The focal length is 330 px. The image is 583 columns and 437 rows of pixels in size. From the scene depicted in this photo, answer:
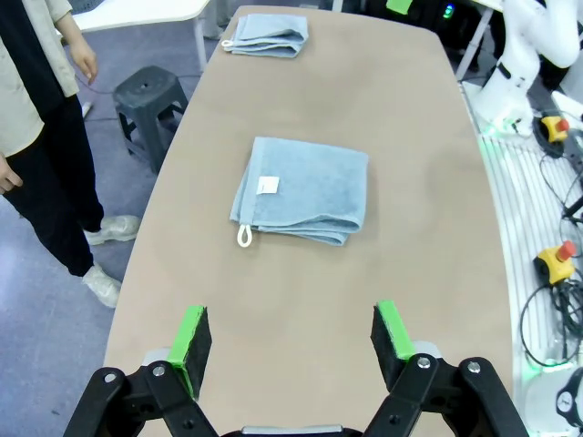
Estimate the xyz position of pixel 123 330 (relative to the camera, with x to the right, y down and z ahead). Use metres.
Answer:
(-0.230, 0.146, 0.402)

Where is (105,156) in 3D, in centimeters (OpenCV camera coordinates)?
(-105.0, -39.7, 165.0)

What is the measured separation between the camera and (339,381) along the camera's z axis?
388 mm

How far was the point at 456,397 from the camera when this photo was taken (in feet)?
0.278

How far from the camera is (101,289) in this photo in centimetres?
119.8

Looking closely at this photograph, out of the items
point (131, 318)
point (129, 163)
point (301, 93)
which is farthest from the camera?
point (129, 163)

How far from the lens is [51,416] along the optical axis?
100.3 centimetres

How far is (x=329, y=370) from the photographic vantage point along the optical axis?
395mm

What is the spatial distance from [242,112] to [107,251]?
115.8 centimetres

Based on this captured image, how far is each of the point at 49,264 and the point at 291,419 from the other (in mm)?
1520

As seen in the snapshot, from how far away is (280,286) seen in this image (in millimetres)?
446

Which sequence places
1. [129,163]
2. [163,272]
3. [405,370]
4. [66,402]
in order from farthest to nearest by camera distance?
[129,163]
[66,402]
[163,272]
[405,370]

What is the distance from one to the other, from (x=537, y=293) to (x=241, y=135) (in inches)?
28.34

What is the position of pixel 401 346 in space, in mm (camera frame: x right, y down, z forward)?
(37, 41, 102)

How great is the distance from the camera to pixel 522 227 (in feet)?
2.187

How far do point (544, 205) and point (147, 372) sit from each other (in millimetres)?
962

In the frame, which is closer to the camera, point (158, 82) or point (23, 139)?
point (23, 139)

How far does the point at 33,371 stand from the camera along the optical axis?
3.533 ft

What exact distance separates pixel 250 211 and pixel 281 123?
0.200m

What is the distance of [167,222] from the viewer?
0.483m

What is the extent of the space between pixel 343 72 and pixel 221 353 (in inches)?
23.91

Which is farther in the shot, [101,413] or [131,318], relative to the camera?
[131,318]

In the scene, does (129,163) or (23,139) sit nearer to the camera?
(23,139)
